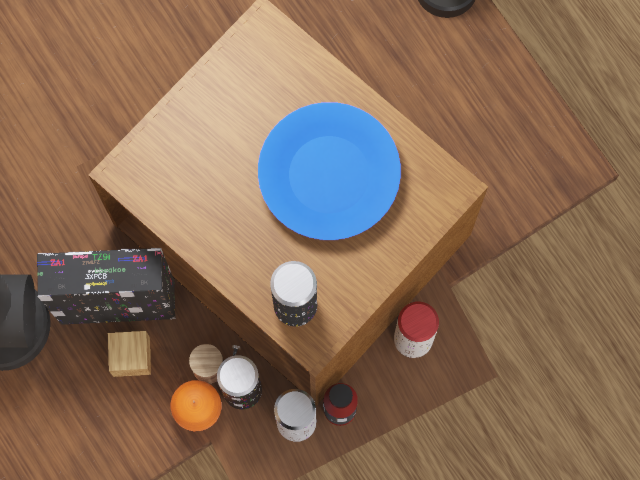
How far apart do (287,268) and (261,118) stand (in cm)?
26.1

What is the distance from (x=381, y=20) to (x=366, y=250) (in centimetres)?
47.2

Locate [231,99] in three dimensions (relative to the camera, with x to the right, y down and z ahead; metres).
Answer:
(-0.111, -0.176, 2.115)

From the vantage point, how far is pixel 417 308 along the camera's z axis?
217.6cm

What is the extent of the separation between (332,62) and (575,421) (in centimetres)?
125.1

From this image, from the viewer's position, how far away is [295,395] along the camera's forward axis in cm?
215.1

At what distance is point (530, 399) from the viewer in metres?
3.15

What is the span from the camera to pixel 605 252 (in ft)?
10.56

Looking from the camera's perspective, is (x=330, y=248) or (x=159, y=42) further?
(x=159, y=42)

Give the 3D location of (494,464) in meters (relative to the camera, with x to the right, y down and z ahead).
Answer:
(0.323, 0.416, 3.127)

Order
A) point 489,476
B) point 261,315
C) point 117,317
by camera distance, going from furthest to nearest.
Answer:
1. point 489,476
2. point 117,317
3. point 261,315

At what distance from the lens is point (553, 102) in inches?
93.72

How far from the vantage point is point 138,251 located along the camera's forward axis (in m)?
2.13

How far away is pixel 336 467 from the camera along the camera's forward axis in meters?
3.13

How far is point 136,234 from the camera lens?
2.33m

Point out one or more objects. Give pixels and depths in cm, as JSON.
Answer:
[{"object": "plate", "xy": [329, 171], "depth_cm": 208.9}, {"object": "bottle", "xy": [340, 404], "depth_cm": 214.8}]

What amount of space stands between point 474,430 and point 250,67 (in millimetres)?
1225

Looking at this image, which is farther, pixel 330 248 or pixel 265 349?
pixel 265 349
